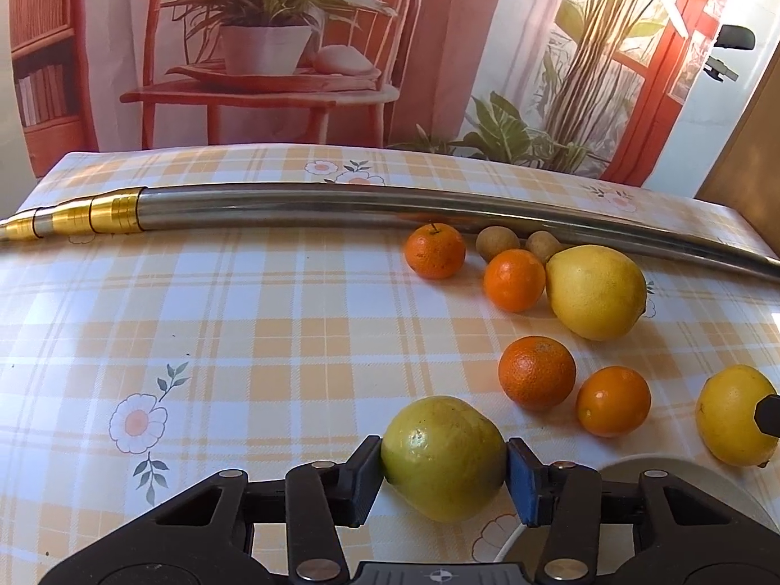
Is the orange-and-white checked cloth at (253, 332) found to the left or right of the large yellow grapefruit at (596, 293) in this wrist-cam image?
left
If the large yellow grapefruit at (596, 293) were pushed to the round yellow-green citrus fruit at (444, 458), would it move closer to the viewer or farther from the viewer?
closer
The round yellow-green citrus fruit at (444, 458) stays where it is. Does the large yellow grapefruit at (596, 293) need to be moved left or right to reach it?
left
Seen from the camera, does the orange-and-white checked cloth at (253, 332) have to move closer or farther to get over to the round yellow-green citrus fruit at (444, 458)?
closer
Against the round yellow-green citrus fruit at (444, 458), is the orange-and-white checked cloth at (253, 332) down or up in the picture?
up
